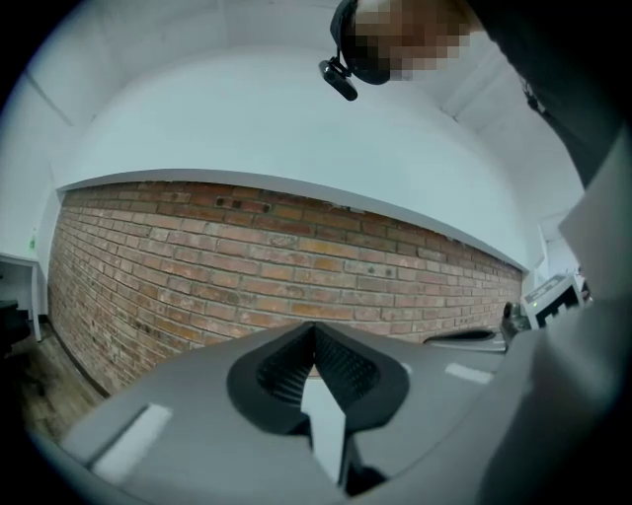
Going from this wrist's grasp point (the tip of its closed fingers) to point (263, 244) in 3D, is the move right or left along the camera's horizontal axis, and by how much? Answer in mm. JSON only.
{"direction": "left", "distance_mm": 190}

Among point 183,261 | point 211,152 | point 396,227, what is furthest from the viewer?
point 396,227

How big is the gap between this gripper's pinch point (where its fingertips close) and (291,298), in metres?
0.405

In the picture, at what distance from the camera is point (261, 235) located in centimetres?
50.9

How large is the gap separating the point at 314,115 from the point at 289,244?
0.524 metres

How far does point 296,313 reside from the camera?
0.484 m

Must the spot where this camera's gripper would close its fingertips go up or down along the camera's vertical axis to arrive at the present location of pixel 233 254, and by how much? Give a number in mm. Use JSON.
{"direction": "up", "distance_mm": 40}

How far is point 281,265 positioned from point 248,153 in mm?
391

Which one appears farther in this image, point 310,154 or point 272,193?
point 272,193

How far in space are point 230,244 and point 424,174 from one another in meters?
0.830

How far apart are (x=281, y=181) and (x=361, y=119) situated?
48.1 cm

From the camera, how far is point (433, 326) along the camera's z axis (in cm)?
56.2

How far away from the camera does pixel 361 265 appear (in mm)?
551

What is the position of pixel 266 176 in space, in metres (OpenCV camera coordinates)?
(-0.147, -0.227, 0.409)

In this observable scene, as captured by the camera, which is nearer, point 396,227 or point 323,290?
point 323,290

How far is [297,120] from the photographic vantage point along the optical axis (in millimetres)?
454

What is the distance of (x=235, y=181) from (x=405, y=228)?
717mm

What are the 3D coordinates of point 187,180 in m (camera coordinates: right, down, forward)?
(-0.491, -0.274, 0.435)

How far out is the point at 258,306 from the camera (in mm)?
468

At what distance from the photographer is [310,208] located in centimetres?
55.5

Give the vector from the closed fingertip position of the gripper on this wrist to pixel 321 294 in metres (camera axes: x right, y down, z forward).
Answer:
(0.014, 0.099, 0.399)

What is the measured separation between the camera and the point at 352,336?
0.078 meters

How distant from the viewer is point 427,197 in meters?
0.493

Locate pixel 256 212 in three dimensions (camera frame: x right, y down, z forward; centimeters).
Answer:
(-21.7, -14.3, 51.9)

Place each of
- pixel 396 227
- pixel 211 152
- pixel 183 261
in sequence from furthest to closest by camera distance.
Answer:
pixel 396 227 > pixel 183 261 > pixel 211 152

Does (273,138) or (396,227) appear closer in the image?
(273,138)

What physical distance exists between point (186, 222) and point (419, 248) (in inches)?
39.45
